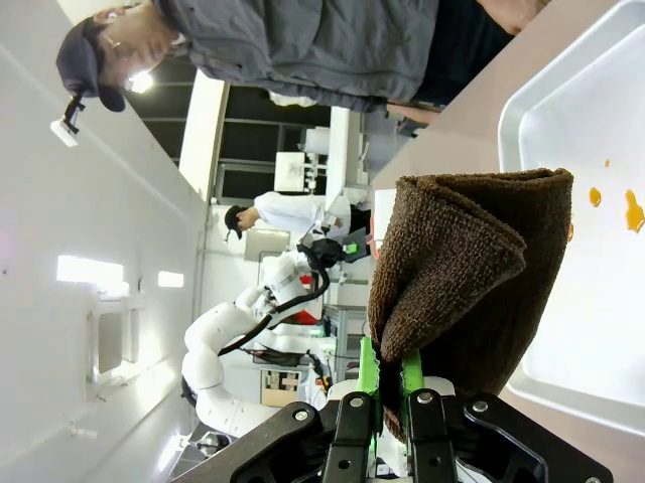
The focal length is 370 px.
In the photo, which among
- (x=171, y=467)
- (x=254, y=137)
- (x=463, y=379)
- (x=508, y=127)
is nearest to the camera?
(x=463, y=379)

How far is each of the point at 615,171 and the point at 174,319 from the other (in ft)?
15.807

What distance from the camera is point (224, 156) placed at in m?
5.640

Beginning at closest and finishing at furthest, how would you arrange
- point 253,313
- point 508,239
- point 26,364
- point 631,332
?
1. point 508,239
2. point 631,332
3. point 253,313
4. point 26,364

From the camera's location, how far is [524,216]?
0.113 meters

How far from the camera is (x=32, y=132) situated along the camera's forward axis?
1532 millimetres

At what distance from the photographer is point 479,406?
0.096m

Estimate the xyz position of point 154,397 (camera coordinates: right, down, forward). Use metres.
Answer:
(-1.800, 1.613, 3.596)

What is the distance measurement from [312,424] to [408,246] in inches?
2.51

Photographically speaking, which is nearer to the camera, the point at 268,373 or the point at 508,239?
the point at 508,239

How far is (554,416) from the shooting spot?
301 millimetres

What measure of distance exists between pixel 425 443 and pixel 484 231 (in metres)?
0.063

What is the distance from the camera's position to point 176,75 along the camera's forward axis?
4.992m

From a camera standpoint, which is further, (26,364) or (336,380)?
(336,380)

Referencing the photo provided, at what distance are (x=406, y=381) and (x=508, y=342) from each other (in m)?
0.056

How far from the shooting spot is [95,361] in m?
2.355

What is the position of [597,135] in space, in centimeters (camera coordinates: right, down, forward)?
(27.3, -11.5, 27.2)

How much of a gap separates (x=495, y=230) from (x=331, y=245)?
94.0 centimetres

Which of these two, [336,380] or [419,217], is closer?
[419,217]

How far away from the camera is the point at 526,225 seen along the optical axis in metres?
0.115

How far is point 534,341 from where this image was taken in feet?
1.169

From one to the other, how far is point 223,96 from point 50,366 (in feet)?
15.262

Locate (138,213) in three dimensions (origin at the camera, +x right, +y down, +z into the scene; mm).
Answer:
(-1723, -375, 3260)
